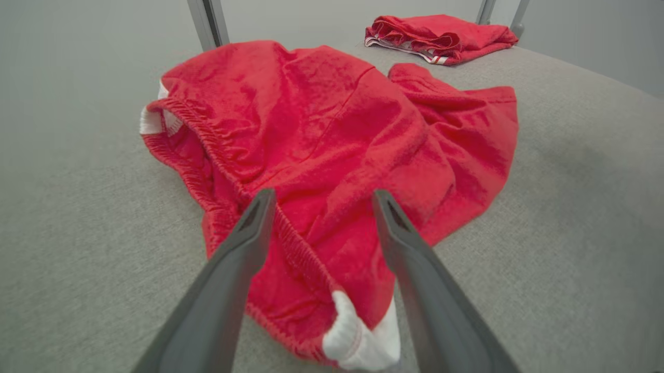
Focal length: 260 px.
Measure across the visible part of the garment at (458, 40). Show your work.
True size ~ 24.6 cm
Opposite edges: (365, 31), (511, 46)
Apparent size = sqrt((511 - 365)**2 + (46 - 31)**2) = 147 px
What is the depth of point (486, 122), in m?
0.202
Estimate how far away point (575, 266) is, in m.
0.156
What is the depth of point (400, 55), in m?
0.390
